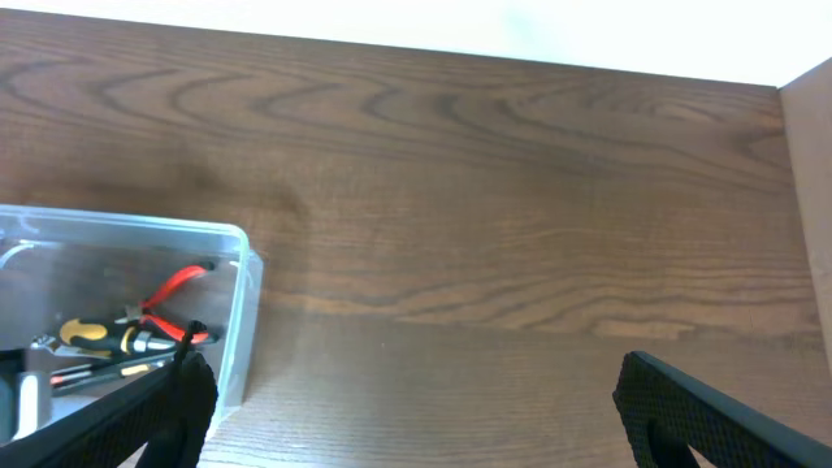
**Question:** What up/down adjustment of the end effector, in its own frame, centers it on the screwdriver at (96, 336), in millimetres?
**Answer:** Down 192 mm.

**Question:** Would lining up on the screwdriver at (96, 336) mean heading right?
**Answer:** No.

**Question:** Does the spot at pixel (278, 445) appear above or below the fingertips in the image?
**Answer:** Below.

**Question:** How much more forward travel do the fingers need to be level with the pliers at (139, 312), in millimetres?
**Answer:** Approx. 289 mm.

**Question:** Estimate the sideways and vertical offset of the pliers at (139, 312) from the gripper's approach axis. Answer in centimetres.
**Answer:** Left 29 cm and down 19 cm.

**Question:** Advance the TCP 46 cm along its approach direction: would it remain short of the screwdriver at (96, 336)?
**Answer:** No.

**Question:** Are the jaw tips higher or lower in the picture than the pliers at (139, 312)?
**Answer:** Lower.

